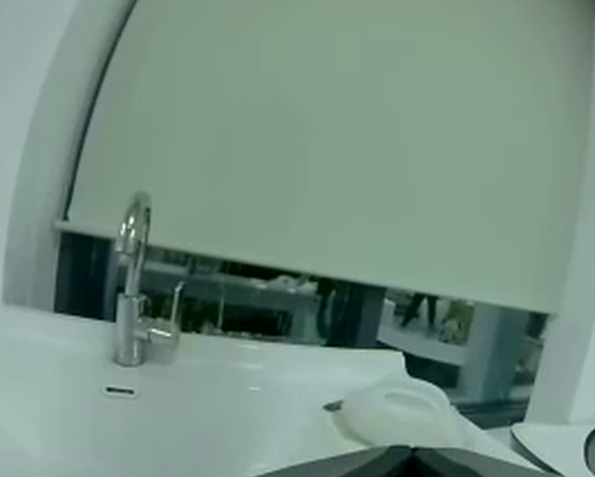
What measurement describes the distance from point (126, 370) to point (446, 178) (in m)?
0.872

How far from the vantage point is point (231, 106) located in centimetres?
78.0

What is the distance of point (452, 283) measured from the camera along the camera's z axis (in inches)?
35.72

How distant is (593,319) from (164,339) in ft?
4.258

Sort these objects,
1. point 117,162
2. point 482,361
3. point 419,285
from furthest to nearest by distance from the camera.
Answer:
point 482,361, point 419,285, point 117,162

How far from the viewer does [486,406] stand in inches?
49.45

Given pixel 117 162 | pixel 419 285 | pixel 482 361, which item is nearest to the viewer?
pixel 117 162

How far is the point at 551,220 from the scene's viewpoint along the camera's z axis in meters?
0.987

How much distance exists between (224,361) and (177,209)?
0.353 m

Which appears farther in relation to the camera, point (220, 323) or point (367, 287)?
point (220, 323)

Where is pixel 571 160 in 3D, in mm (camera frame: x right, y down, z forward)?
(1012, -341, 1002)

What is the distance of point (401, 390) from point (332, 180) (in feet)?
1.788

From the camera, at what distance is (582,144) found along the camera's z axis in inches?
39.96

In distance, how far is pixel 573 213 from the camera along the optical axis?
1012mm

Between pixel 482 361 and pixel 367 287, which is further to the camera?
pixel 482 361

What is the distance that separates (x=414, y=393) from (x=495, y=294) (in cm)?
71.5

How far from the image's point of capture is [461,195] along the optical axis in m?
0.905

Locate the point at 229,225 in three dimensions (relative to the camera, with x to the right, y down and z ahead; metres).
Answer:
(-0.153, -0.031, 0.789)

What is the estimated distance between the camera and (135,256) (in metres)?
0.515

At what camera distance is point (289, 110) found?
80.4cm

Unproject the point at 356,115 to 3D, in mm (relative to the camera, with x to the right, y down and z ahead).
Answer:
(138, -314, 836)

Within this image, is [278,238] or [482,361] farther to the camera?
[482,361]

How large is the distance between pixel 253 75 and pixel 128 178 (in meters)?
0.355
